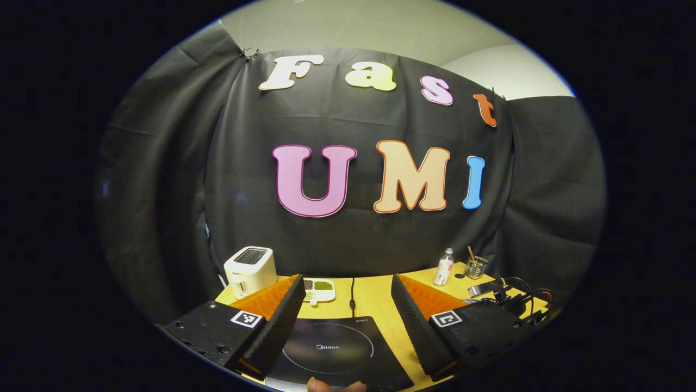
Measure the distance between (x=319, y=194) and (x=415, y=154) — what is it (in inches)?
15.77

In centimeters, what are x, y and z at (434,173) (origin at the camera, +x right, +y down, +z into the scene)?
(35.1, -11.4, 63.3)

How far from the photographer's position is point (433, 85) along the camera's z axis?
604 millimetres

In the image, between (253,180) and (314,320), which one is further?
(253,180)

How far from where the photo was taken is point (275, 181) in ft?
1.96

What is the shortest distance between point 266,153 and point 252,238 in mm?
384

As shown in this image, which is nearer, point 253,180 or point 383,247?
point 253,180

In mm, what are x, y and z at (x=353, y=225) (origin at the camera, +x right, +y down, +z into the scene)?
(20, 111, 630)

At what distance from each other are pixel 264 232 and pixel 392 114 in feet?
2.39

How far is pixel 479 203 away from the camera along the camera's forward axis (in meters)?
0.70

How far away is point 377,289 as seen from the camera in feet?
1.84

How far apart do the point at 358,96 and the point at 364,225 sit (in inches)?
22.76

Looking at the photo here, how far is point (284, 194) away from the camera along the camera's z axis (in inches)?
23.60

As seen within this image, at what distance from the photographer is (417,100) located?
60.3 cm

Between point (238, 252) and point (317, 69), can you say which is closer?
point (238, 252)

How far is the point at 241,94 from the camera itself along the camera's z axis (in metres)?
0.53

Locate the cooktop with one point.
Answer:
(340,348)

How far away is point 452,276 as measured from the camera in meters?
0.59
